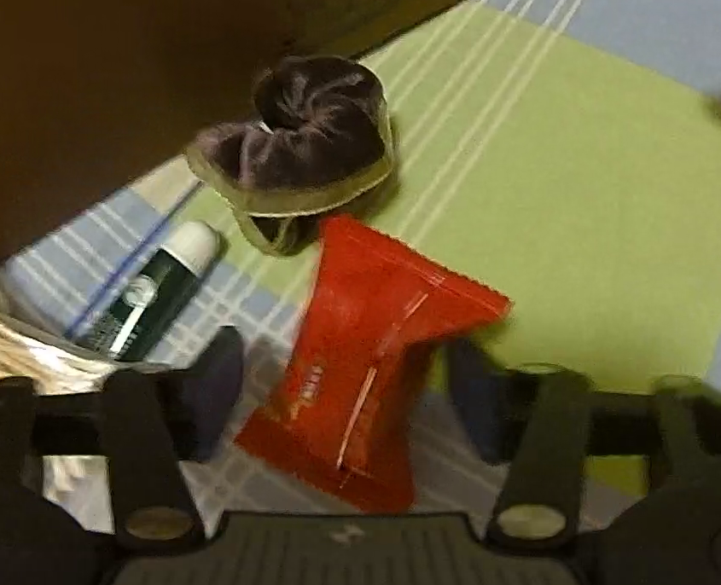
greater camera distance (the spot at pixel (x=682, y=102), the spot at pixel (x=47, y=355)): the spot at pixel (x=682, y=102)
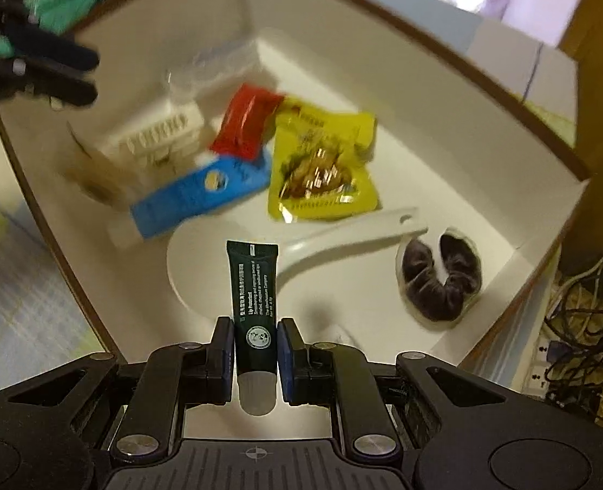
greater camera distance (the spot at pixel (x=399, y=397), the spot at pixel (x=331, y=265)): the spot at pixel (x=331, y=265)
